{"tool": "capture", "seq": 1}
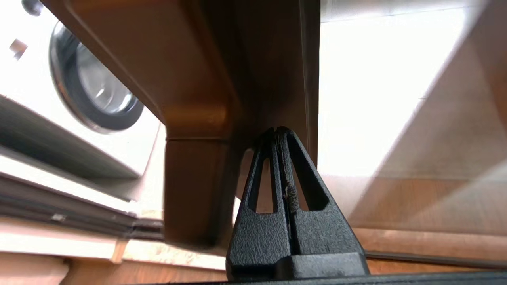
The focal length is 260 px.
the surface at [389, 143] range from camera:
115.8 centimeters
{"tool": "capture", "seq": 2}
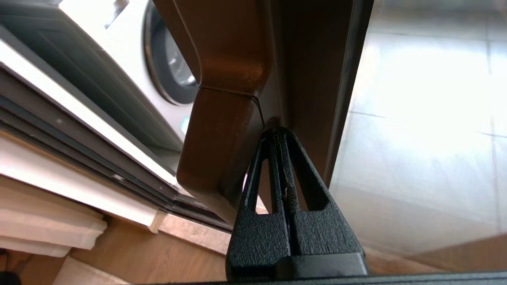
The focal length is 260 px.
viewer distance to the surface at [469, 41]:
130.0 centimeters
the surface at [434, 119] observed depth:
117.6 centimeters
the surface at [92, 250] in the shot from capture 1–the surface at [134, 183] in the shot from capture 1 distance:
34.7 centimeters
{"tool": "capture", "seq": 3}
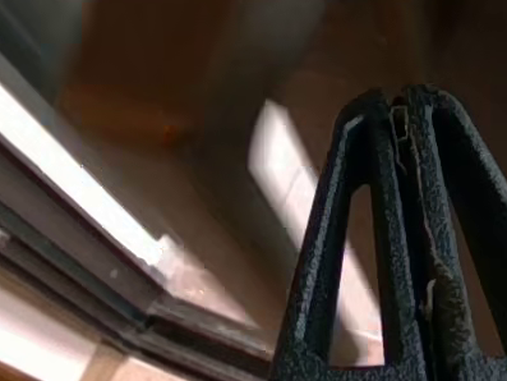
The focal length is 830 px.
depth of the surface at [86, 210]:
94.7 centimeters
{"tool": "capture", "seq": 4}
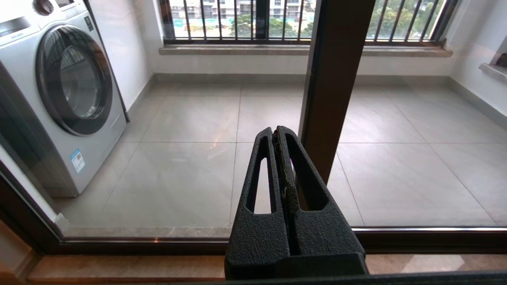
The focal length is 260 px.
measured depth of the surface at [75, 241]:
102.3 centimeters
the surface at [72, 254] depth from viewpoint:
103.4 centimeters
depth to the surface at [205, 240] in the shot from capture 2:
115.0 centimeters
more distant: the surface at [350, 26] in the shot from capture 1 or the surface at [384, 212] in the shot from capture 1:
The surface at [350, 26] in the shot from capture 1
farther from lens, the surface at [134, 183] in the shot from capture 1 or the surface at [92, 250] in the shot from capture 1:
The surface at [134, 183] in the shot from capture 1
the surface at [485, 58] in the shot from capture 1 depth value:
119.8 centimeters
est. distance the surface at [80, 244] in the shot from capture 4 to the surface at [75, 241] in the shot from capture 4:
2.7 centimeters
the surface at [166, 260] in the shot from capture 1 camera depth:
115.8 centimeters
